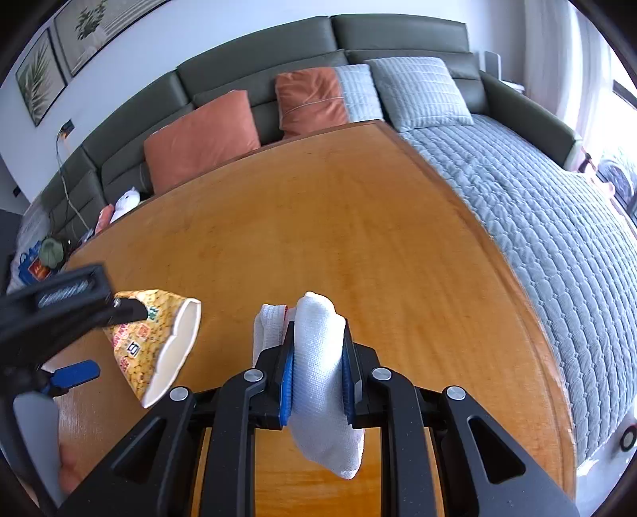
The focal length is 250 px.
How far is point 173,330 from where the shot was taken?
0.152m

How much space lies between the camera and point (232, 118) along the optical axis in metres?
0.800

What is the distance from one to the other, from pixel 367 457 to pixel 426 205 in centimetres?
20.1

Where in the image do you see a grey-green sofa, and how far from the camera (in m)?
[277, 68], 0.800 m

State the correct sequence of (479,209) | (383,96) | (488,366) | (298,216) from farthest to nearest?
1. (383,96)
2. (479,209)
3. (298,216)
4. (488,366)

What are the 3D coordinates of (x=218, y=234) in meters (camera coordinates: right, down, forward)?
(-0.103, -0.036, 0.237)

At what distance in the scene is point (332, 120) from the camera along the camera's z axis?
0.760 meters

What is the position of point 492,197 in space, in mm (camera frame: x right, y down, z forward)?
(464, -189, 510)

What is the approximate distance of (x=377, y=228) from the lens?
0.196m

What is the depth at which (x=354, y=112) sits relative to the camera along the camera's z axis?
761 millimetres

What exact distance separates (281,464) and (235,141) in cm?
100.7

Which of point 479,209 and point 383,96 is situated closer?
point 479,209

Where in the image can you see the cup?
(155, 342)

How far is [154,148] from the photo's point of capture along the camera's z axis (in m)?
0.809

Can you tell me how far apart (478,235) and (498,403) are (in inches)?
5.18

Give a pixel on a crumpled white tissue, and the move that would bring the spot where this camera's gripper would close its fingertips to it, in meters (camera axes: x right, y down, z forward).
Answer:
(319,366), offset (-0.001, 0.000, -0.043)

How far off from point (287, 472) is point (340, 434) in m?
0.067

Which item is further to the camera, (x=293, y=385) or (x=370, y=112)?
(x=370, y=112)

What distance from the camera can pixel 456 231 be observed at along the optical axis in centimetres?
17.7

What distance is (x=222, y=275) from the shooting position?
20.3 centimetres

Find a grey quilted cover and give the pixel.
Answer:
(538, 207)
